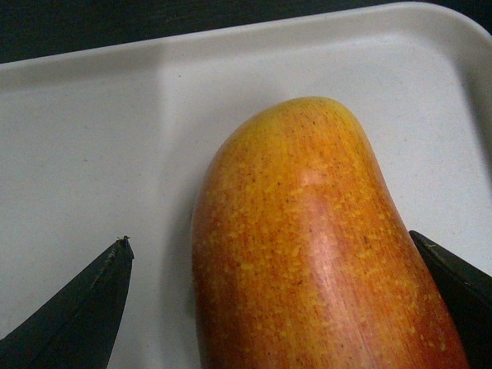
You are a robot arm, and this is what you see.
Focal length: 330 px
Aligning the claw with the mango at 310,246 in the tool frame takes 6 mm to the right and 25 mm up.
